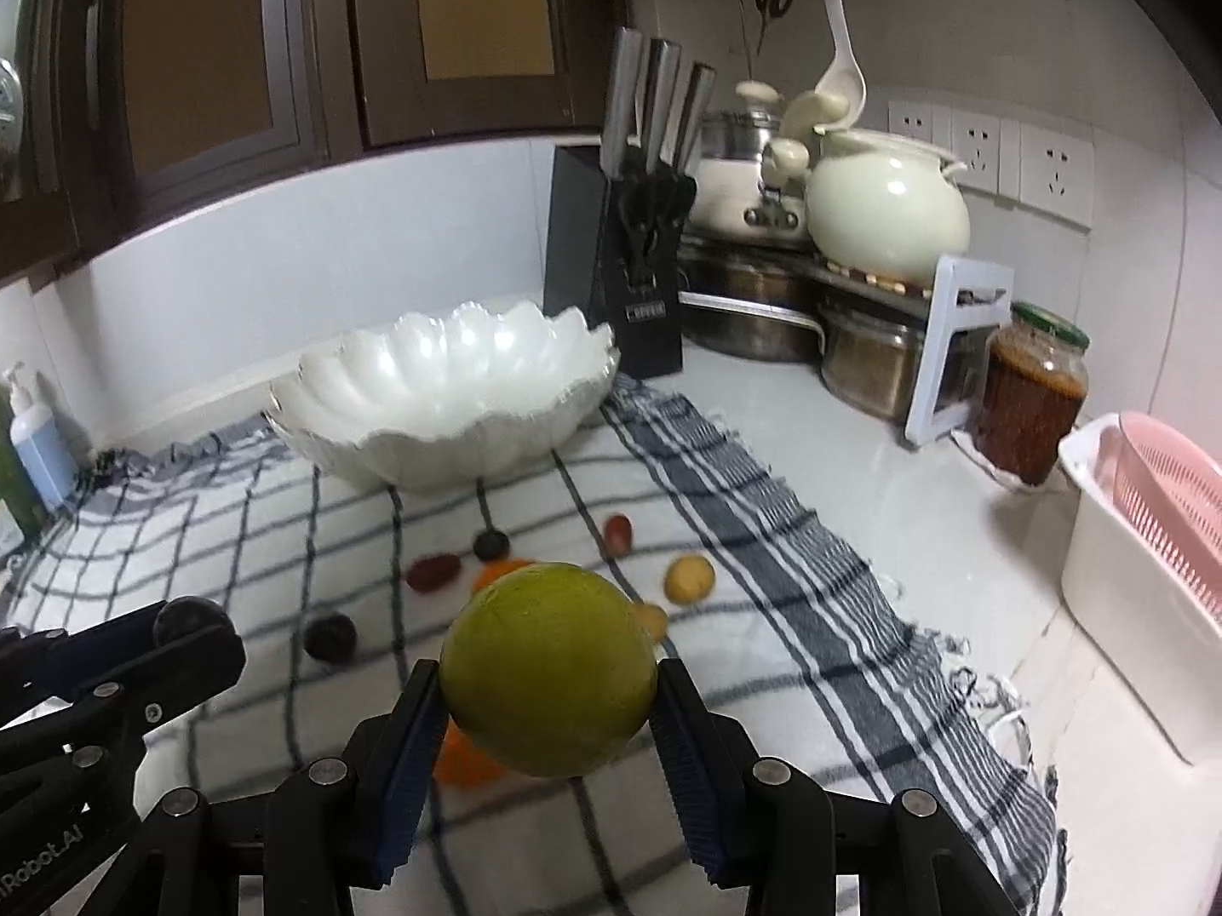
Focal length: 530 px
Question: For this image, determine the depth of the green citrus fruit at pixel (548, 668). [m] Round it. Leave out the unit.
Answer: 0.10

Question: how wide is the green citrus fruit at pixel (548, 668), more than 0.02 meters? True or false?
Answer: true

